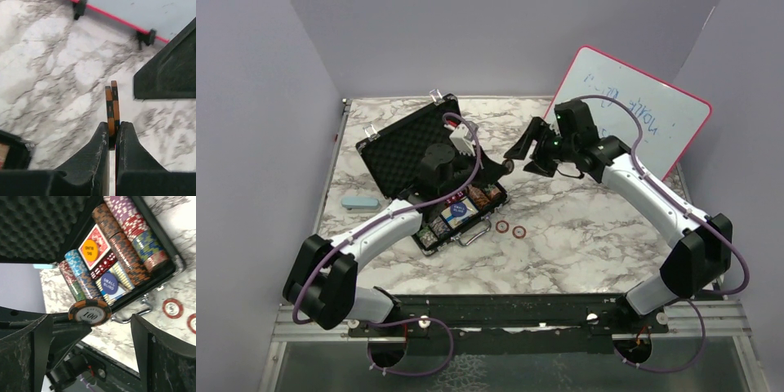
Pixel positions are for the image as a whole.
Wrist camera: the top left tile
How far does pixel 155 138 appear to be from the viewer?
1.457 feet

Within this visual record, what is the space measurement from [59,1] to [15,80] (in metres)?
0.18

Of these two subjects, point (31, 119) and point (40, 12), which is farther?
point (40, 12)

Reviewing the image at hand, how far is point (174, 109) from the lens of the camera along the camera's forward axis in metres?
0.50

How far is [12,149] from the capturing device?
289mm

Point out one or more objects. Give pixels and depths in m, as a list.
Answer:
- orange chip (110, 106): 0.143 m

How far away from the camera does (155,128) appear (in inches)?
17.90

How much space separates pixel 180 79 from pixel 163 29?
41.8 cm

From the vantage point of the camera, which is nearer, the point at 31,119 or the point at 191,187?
the point at 191,187

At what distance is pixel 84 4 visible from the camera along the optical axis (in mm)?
425

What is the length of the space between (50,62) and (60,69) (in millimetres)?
18

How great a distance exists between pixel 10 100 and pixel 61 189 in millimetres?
319

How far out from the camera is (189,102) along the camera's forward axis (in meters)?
0.54

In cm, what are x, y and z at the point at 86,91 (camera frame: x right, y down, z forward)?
(-1.8, -1.0, 40.6)

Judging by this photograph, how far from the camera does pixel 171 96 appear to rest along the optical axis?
0.11 meters

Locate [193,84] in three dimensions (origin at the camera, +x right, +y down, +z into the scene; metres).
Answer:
(0.044, -0.006, 0.108)

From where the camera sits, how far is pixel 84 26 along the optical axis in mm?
455

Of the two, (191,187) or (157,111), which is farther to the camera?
(157,111)
